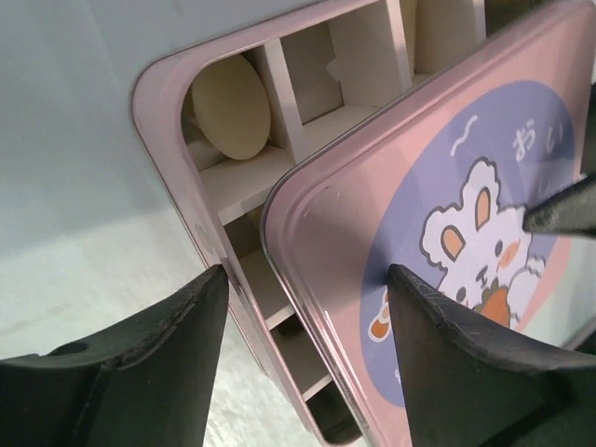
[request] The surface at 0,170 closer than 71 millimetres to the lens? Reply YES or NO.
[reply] NO
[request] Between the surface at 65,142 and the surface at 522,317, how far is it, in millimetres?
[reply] 257 millimetres
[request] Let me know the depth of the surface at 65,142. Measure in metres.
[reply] 0.144 metres
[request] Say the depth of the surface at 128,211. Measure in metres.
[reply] 0.162 metres
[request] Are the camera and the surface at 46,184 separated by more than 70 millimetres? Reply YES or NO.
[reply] YES
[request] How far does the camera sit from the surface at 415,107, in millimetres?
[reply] 128 millimetres
